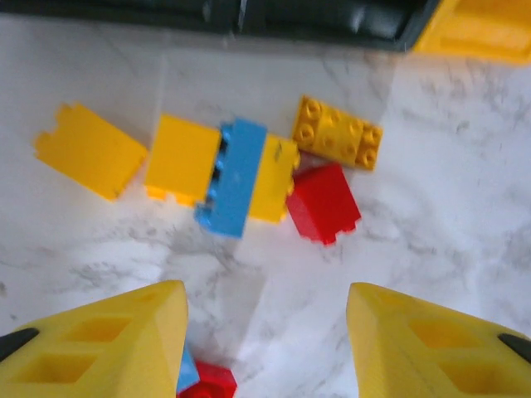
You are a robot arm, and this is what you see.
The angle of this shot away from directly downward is 19 degrees.
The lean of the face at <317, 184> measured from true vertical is 90 degrees.
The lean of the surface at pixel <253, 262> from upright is 90 degrees.
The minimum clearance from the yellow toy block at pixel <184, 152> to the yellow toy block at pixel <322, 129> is 2 in.
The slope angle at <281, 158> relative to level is 1 degree.
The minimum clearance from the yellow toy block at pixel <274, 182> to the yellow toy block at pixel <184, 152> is 1 in.
